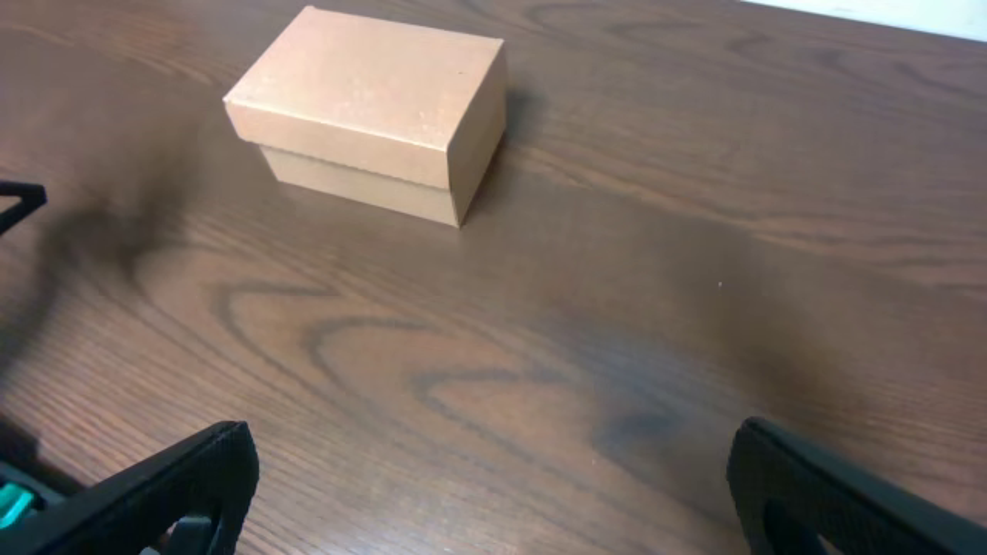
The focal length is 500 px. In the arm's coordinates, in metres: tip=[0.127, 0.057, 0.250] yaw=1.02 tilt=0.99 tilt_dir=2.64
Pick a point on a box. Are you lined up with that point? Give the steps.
Box: pixel (367, 99)
Spot straight below the gripper: (515, 548)
Offset right in the image ≈ -0.108 m
Offset up in the image ≈ 0.300 m
Image right, in the arm's axes = (cos(yaw), sin(yaw)) = (cos(1.02), sin(1.02)) = (0.523, 0.852)
Image up, in the arm's axes = (-sin(yaw), cos(yaw)) = (-0.852, 0.523)
Move = offset right × image right + offset up × image up = -0.108 × (0.523, 0.852) + 0.300 × (-0.852, 0.523) = (-0.312, 0.065) m
New position = tip + move = (0.127, 0.057) + (-0.312, 0.065) = (-0.185, 0.122) m
Distance to move = √((-0.312)² + 0.065²) = 0.319 m
Lined up (within 0.02 m)? 0.319 ≥ 0.02, so no
